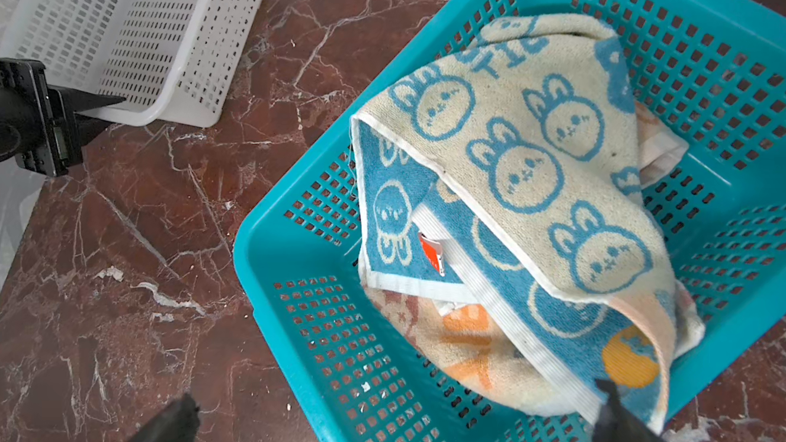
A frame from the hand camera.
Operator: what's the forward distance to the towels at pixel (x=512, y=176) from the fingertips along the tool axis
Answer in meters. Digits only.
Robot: 0.182
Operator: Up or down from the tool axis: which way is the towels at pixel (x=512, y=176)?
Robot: down
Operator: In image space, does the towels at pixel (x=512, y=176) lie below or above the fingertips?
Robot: above
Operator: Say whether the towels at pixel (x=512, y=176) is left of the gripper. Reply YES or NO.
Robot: NO
